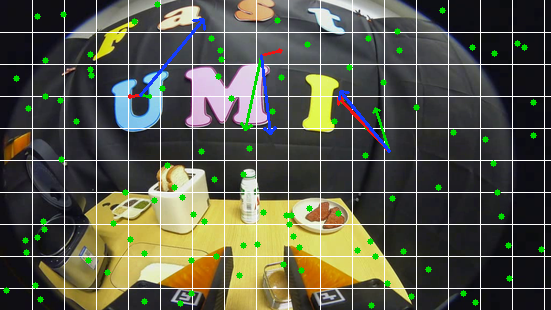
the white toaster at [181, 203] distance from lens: 42.4cm
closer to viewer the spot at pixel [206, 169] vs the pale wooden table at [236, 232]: the pale wooden table at [236, 232]
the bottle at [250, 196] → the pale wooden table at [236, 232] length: 14.6cm
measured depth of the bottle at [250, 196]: 52.3cm
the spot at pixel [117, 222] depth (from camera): 39.8cm
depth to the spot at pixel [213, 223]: 52.9cm
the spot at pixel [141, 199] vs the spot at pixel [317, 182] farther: the spot at pixel [317, 182]
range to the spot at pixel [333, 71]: 75.4cm
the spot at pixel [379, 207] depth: 80.2cm
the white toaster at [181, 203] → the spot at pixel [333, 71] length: 92.0cm
